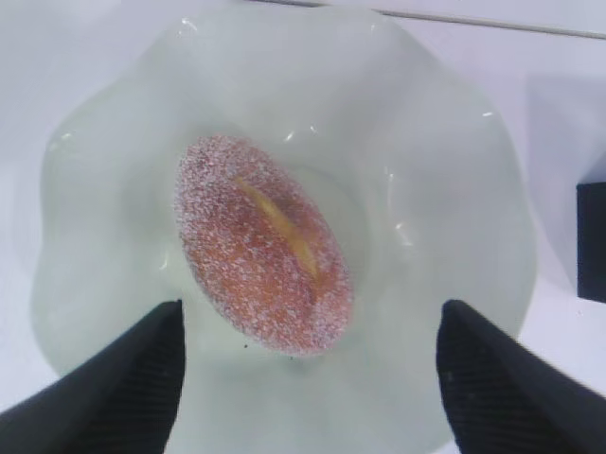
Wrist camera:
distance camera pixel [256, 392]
22.8 cm.
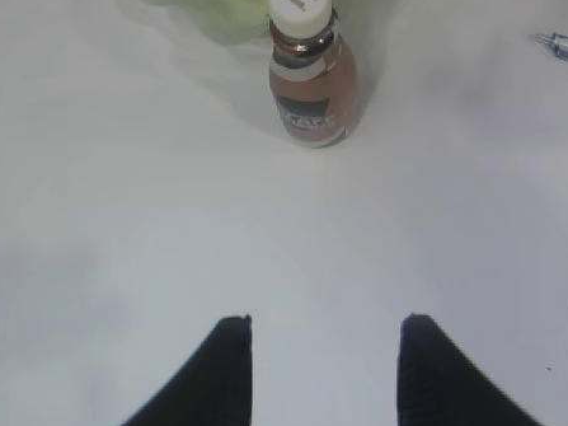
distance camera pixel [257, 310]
44.3 cm.
